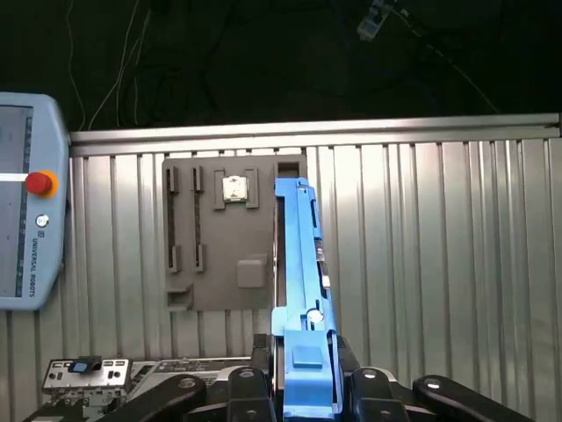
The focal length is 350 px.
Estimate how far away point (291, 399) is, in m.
0.11
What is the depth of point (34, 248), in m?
0.47
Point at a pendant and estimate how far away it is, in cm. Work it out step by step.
Location: (21, 203)
Opposite edges: (35, 94), (35, 310)
Size in the image = 310 - 94 = 216 px
Real size ≈ 29.4 cm
Depth = focal length * real size / size in the image = 350 * 29.4 / 216 = 47.6 cm
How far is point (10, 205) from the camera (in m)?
0.47
